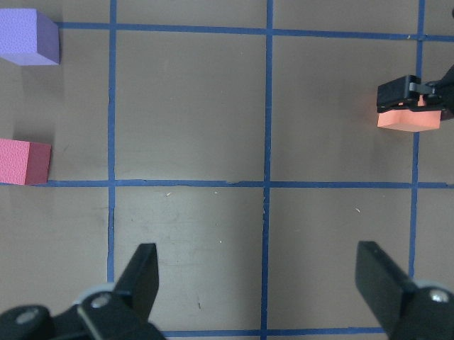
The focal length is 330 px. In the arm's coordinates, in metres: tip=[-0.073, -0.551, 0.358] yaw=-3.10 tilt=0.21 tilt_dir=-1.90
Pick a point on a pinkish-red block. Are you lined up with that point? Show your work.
Pinkish-red block: at (24, 159)
Going straight down, the gripper lands at: (228, 190)
Gap right in the image ≈ -0.277 m
Gap up in the image ≈ 0.052 m
Image right, in the arm's axes = (cos(yaw), sin(yaw)) = (cos(-3.10), sin(-3.10)) = (-0.999, -0.042)
Image up, in the arm's axes = (-sin(yaw), cos(yaw)) = (0.042, -0.999)
Move = gap right · image right + gap up · image up = -0.277 · (-0.999, -0.042) + 0.052 · (0.042, -0.999) = (0.279, -0.040) m
Target = tip + move = (-0.073, -0.551) + (0.279, -0.040) = (0.206, -0.591) m
Length of the move = √(0.279² + (-0.040)²) = 0.282 m
Lined up (within 0.02 m)? 0.282 ≥ 0.02, so no
